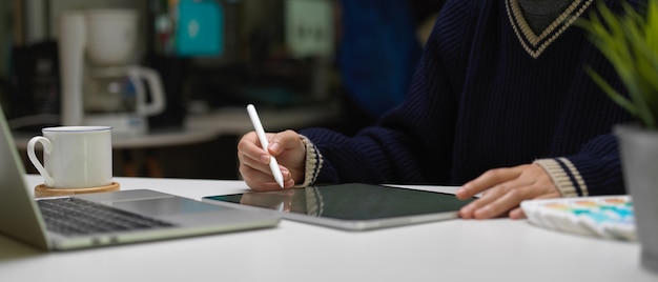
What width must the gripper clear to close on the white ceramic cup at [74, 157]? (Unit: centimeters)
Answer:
Approx. 11.1 cm.
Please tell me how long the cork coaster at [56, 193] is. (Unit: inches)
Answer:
Approx. 4.3 in.
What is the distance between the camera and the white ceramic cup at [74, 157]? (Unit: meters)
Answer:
Approx. 1.823 m.
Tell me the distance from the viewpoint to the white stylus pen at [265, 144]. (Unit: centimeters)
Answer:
Approx. 192.7 cm.
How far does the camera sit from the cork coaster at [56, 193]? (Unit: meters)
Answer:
Approx. 1.813 m.
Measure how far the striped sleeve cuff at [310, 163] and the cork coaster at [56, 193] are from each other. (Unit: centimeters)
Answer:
Approx. 38.5 cm.
